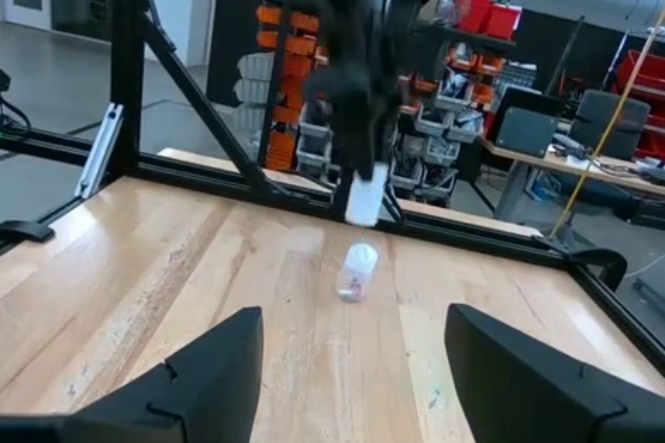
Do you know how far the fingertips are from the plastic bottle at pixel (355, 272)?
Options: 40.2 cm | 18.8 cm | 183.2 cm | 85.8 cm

40.2 cm

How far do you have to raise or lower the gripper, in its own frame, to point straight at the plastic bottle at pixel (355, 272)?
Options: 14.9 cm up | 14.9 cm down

14.9 cm down

